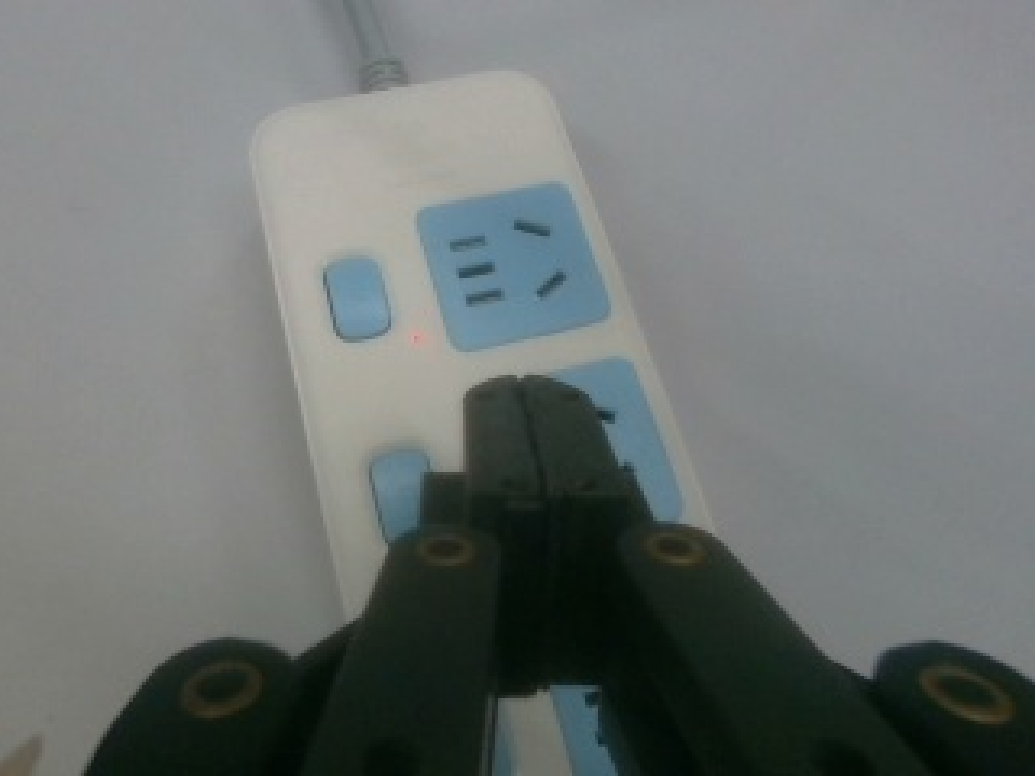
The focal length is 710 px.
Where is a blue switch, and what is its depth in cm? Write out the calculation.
Pixel: (360, 315)
Edge pixels: (332, 304), (383, 293)
Size in pixels = √((383 - 332)² + (304 - 293)²) = 52 px
True size ≈ 1.0 cm
Depth = focal length · true size / size in pixels = 710 · 1.0 / 52 = 13.7 cm
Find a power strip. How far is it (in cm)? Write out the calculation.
Pixel: (447, 276)
Edge pixels: (294, 368), (623, 285)
Size in pixels = √((623 - 294)² + (368 - 285)²) = 339 px
True size ≈ 7.0 cm
Depth = focal length · true size / size in pixels = 710 · 7.0 / 339 = 14.7 cm
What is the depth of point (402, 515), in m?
0.130
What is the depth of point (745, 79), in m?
0.206
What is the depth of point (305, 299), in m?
0.143
